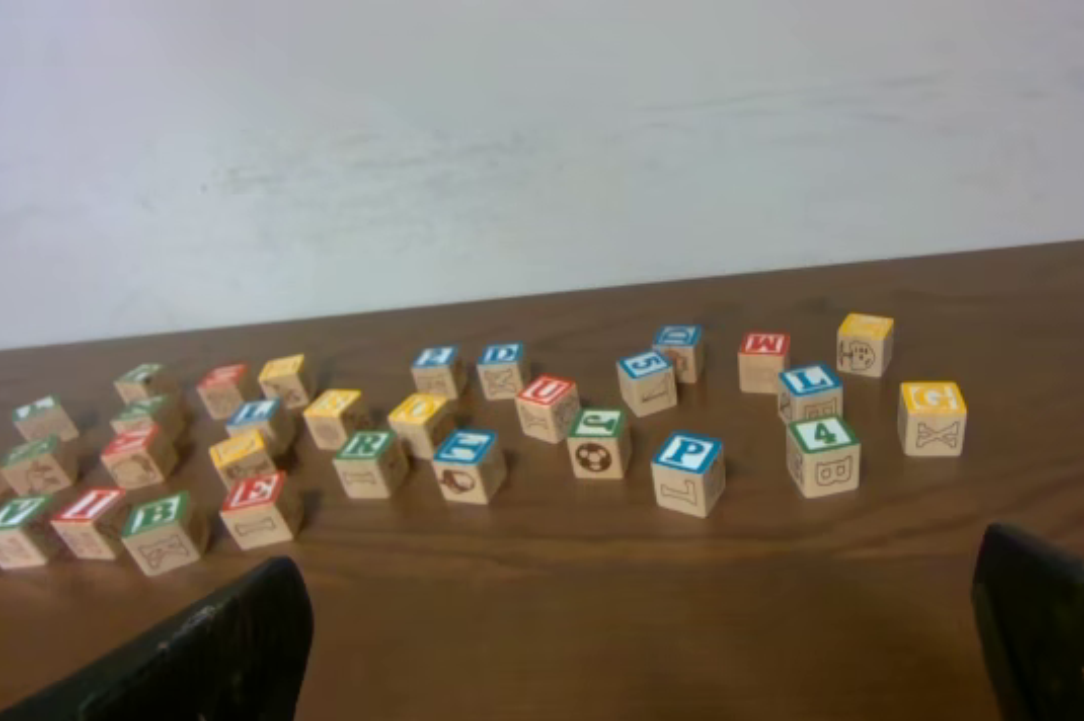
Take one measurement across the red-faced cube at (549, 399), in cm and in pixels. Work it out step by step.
Actual size: about 3.9 cm
Edges: (537, 436), (556, 378)
Apparent size = sqrt((556 - 537)^2 + (436 - 378)^2) = 61 px
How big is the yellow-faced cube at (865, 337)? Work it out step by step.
Actual size: about 4.1 cm
Edges: (865, 314), (865, 375)
Apparent size = 375 - 314 = 61 px
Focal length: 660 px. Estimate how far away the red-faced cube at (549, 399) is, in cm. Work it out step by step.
Depth = focal length * actual size / apparent size = 660 * 3.9 / 61 = 42.2 cm
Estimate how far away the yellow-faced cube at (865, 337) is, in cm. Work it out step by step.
Depth = focal length * actual size / apparent size = 660 * 4.1 / 61 = 44.4 cm
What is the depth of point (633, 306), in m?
0.591
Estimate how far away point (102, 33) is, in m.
0.548
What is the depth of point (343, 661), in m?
0.302
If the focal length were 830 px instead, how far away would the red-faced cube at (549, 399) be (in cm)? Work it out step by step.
Depth = focal length * actual size / apparent size = 830 * 3.9 / 61 = 53.1 cm
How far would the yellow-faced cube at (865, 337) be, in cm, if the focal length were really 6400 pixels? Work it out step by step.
Depth = focal length * actual size / apparent size = 6400 * 4.1 / 61 = 430.2 cm
